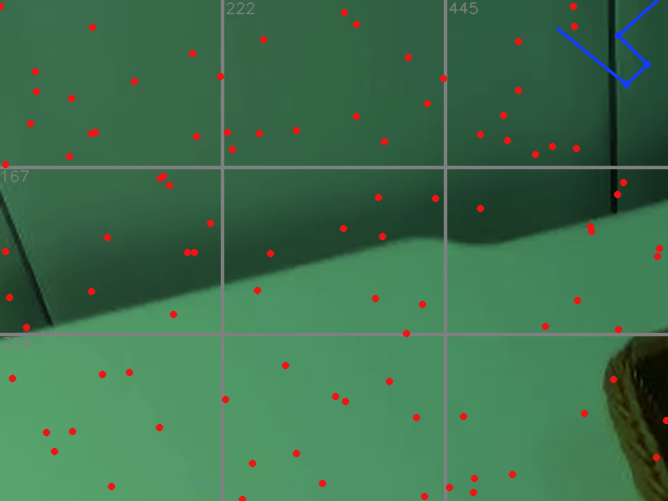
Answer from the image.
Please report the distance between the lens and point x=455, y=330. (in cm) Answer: 76.9 cm
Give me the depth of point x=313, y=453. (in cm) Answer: 70.4 cm
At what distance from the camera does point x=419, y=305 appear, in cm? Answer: 79.3 cm
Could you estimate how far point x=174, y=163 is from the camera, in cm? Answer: 85.3 cm
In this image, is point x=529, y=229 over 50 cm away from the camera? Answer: Yes
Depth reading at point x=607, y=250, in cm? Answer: 80.8 cm
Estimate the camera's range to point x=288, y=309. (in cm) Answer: 80.9 cm
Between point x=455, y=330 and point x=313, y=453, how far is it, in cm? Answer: 12.3 cm
